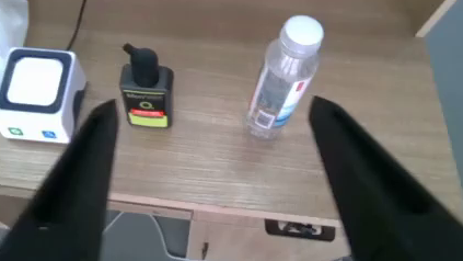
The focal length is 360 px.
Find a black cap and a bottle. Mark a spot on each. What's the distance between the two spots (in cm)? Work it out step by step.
Black cap: pixel (145, 58), depth ~ 37.8 cm
Bottle: pixel (290, 64), depth ~ 33.1 cm
Gap across the image ~ 14.1 cm
Depth gap = 37.8 - 33.1 = 4.7 cm
Distance = sqrt(gap across the image**2 + depth gap**2) = sqrt(14.1**2 + 4.7**2) = 14.9 cm
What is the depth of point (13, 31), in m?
0.52
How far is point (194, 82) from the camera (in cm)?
53.4
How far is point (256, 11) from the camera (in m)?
0.60
